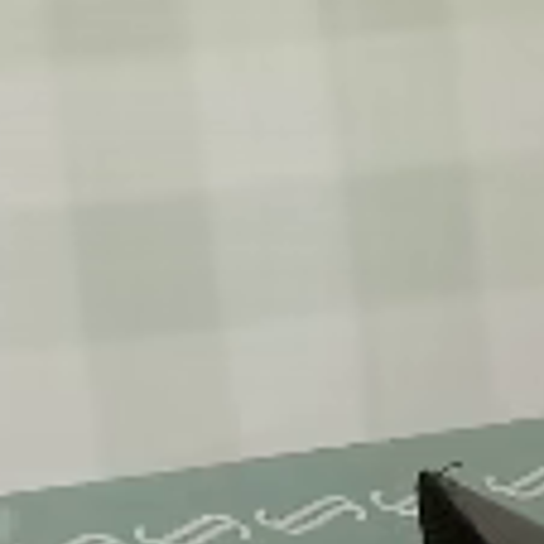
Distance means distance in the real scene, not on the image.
The estimated distance from pixel <479, 247> to pixel <353, 146> is five centimetres.
From the viewpoint of this photo, pixel <512, 401> is thirty-four centimetres away.
Measured from the camera, pixel <132, 392> is thirty-two centimetres away.
The depth of pixel <353, 146> is thirty-three centimetres.
In camera coordinates, pixel <421, 411> has a depth of thirty-four centimetres.
